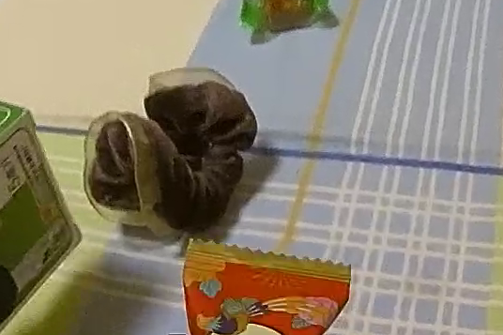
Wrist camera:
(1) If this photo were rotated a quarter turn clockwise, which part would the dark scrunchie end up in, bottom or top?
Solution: top
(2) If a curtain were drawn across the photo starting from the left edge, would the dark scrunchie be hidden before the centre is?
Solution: yes
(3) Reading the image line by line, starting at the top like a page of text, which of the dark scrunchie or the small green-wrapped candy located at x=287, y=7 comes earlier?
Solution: the small green-wrapped candy
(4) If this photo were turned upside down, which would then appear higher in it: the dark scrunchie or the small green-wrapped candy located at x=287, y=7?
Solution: the dark scrunchie
